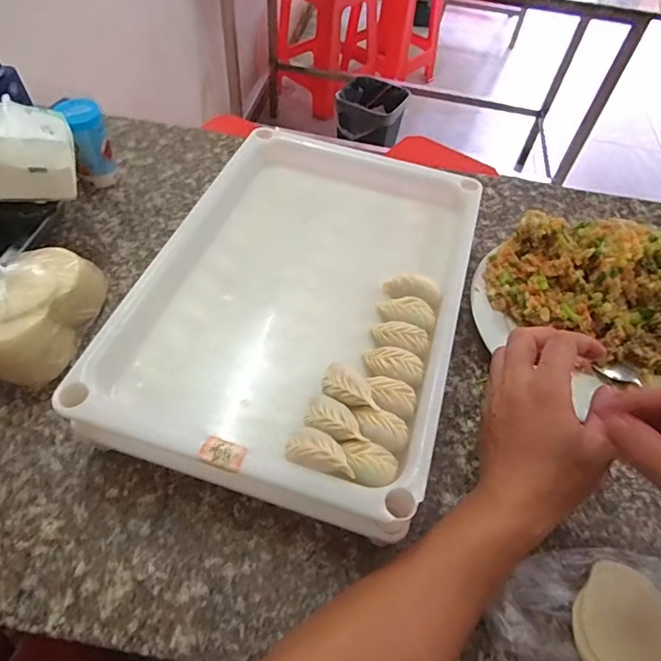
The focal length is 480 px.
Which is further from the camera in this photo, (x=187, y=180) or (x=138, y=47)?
(x=138, y=47)

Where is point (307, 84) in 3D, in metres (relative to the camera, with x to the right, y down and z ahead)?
(-0.098, -1.032, 2.017)

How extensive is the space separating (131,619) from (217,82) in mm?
1482

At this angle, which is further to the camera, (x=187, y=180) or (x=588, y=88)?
(x=588, y=88)

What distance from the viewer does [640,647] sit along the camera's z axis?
0.33 metres

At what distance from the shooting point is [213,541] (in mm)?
362

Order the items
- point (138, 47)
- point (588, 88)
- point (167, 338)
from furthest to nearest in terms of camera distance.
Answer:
1. point (588, 88)
2. point (138, 47)
3. point (167, 338)

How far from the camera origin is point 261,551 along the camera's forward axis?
360 millimetres

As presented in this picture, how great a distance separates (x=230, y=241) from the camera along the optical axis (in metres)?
0.47

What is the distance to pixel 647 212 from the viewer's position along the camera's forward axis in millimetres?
639

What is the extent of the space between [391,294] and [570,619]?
284 mm

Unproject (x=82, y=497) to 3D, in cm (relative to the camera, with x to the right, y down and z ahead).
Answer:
(-19.2, 12.9, 37.2)

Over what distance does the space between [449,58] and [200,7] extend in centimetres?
152.2

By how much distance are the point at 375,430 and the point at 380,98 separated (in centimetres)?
171.6

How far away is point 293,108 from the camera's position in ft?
7.10

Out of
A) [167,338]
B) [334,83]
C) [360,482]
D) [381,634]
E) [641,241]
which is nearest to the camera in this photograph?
[381,634]

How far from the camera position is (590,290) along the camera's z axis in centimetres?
46.2

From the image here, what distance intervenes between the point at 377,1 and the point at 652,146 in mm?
1298

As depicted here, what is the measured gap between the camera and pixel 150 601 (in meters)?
0.34

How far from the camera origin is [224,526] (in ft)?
1.21

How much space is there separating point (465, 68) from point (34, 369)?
98.14 inches

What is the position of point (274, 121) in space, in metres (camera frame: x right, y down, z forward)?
(-0.237, -0.892, 2.055)

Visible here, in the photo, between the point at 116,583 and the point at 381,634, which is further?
the point at 116,583
